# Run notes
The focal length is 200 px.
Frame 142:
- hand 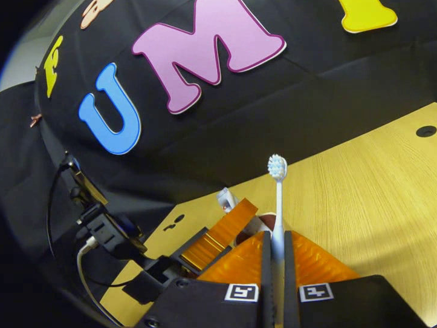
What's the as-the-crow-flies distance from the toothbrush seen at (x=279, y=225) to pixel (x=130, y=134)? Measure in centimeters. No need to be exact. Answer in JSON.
{"value_cm": 63}
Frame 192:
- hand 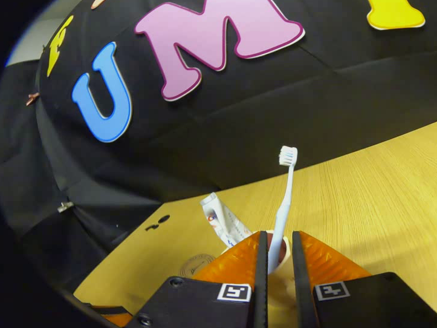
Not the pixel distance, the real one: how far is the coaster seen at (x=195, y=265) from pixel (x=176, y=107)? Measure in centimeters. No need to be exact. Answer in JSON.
{"value_cm": 41}
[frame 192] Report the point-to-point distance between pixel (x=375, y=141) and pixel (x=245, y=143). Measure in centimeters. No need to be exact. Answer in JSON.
{"value_cm": 33}
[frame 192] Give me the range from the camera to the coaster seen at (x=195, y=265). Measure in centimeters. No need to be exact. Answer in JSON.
{"value_cm": 34}
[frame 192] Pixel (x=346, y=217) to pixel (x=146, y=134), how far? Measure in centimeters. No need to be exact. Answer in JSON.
{"value_cm": 56}
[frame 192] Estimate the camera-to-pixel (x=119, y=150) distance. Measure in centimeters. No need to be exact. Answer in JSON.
{"value_cm": 64}
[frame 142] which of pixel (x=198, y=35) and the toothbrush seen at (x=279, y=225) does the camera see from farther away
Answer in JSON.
{"value": "pixel (x=198, y=35)"}
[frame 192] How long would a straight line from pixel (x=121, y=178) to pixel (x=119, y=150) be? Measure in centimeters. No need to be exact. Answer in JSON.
{"value_cm": 17}
